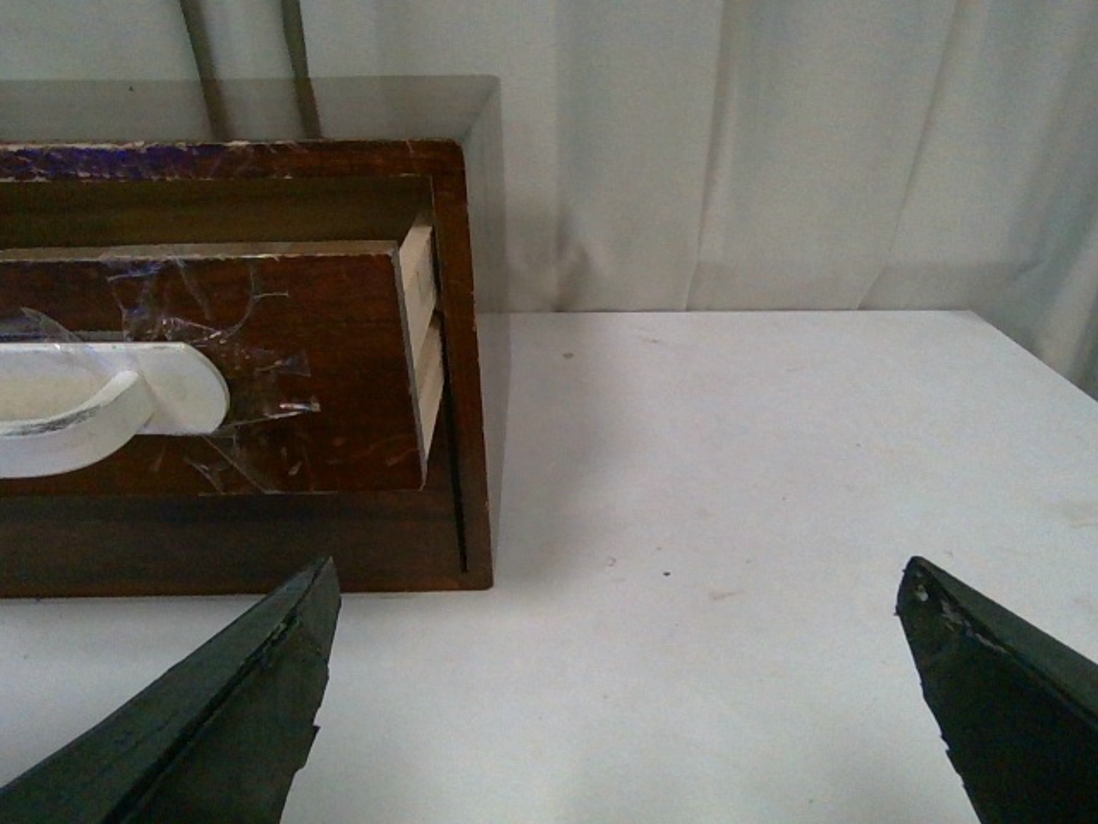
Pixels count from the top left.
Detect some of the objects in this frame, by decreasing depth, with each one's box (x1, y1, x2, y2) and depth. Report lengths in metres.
white curtain: [0, 0, 1098, 393], 0.549 m
brown wooden drawer box: [0, 77, 506, 596], 0.181 m

